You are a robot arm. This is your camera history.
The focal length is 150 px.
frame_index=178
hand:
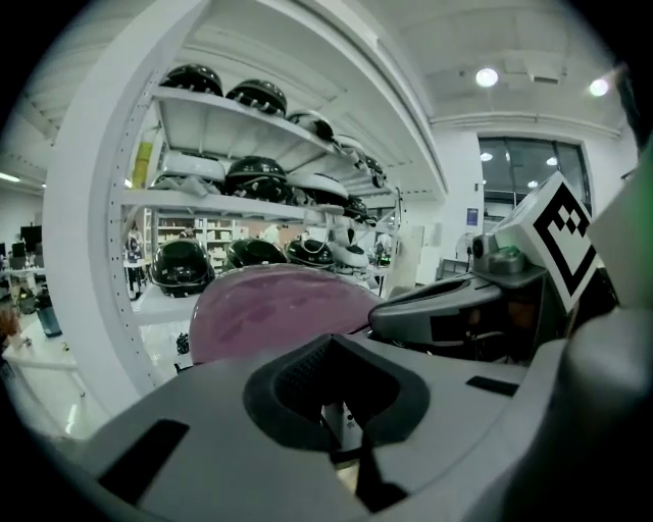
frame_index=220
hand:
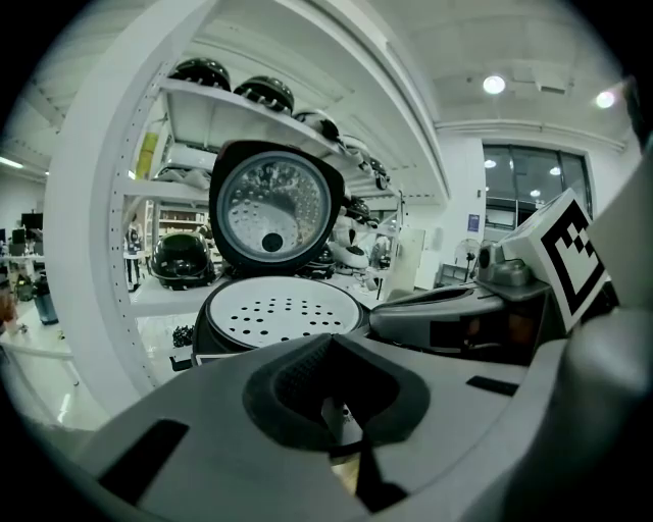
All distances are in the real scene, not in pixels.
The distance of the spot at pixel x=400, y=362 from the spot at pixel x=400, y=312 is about 4.7 cm.
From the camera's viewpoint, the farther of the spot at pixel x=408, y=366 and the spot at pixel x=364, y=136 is the spot at pixel x=364, y=136.
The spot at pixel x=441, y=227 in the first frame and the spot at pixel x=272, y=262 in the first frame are 439.5 cm apart.
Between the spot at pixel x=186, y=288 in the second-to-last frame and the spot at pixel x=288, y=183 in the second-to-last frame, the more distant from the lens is the spot at pixel x=288, y=183 in the second-to-last frame.
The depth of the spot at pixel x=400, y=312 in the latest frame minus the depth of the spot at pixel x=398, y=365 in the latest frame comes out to 4.4 cm.
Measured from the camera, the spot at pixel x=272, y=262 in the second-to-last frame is 77.9 cm away.
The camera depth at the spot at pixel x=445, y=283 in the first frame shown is 12.0 cm.
